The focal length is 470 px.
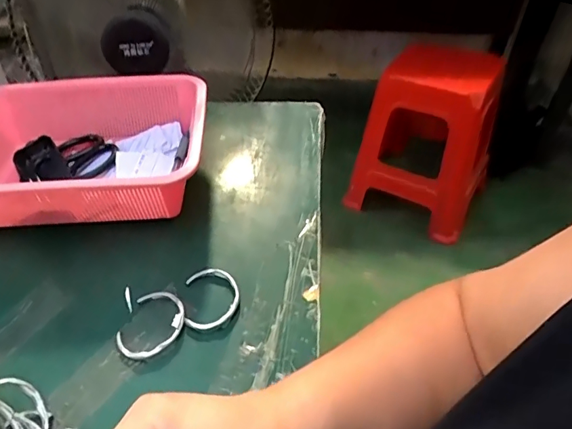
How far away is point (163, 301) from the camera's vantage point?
42.7 cm

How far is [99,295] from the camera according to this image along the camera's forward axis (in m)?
0.443

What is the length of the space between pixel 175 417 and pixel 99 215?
33.5 centimetres

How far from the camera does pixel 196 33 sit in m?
0.767

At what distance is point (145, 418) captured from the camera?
0.659 feet

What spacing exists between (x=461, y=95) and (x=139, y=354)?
106.4cm

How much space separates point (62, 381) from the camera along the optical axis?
37.6 cm

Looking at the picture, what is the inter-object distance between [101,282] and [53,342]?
0.073 m

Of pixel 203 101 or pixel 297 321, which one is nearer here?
pixel 297 321

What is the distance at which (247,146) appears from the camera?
0.609 m

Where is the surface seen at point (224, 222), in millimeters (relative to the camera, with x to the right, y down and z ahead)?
(-66, 9, 500)

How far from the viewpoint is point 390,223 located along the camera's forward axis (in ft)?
4.883

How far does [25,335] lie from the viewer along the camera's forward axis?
40.3 cm

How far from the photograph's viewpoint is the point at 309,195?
1.788 feet

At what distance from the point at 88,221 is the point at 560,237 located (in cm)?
43.1

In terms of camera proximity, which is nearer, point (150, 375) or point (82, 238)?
point (150, 375)

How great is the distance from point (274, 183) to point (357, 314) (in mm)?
735

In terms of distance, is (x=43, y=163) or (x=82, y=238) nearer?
(x=82, y=238)

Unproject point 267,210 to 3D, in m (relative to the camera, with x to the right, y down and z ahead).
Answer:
(-0.021, -0.004, 0.512)

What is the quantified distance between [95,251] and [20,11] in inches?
15.72

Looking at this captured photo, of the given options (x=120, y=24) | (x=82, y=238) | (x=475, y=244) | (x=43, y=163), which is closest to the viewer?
(x=82, y=238)

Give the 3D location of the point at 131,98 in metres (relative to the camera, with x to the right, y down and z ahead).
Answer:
(-0.197, -0.148, 0.583)

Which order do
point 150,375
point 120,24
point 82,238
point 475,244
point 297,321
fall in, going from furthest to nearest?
point 475,244 → point 120,24 → point 82,238 → point 297,321 → point 150,375
